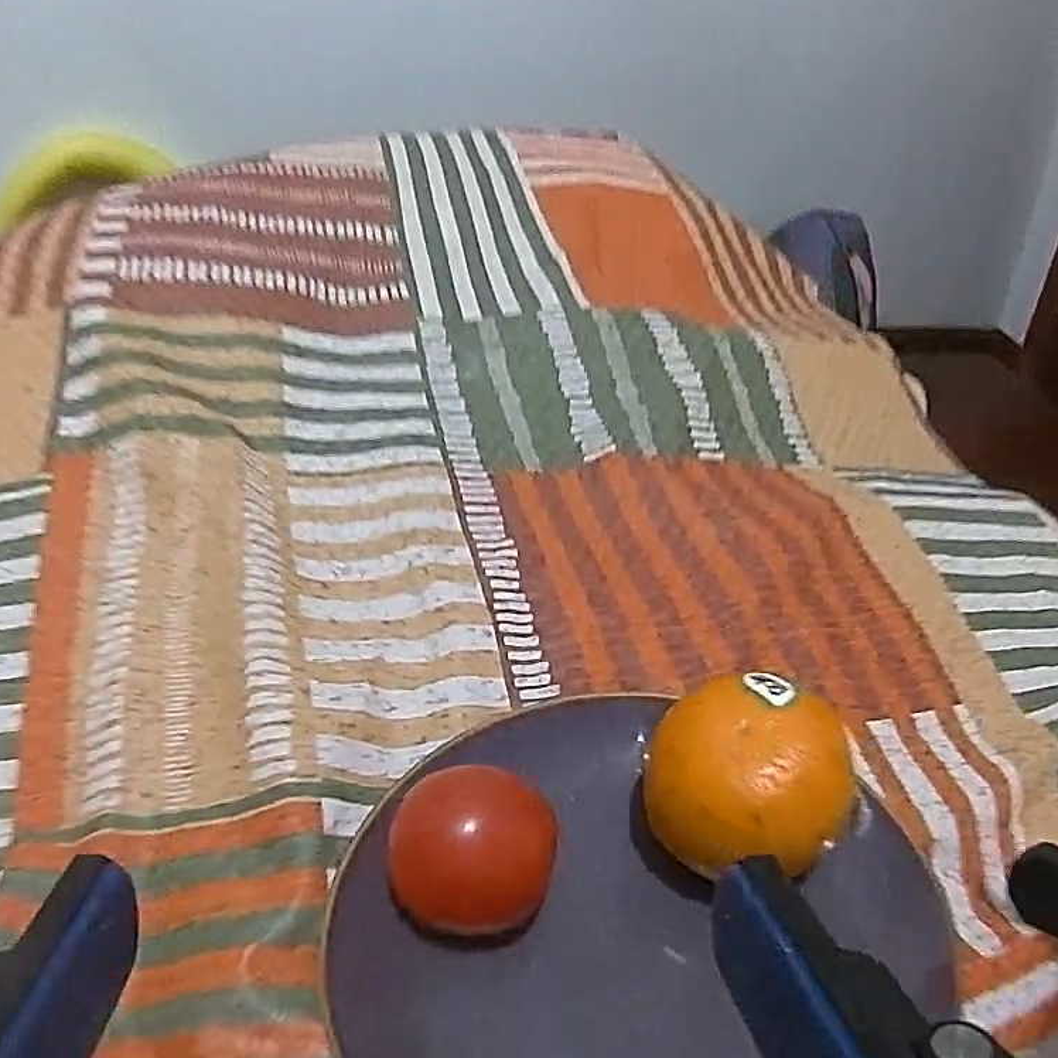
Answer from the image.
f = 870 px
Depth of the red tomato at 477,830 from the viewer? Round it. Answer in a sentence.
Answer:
The red tomato at 477,830 is at a depth of 23 centimeters.
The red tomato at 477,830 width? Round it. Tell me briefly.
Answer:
The red tomato at 477,830 has a width of 5 centimeters.
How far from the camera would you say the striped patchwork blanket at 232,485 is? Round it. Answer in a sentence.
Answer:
The camera is separated from the striped patchwork blanket by 36 centimeters.
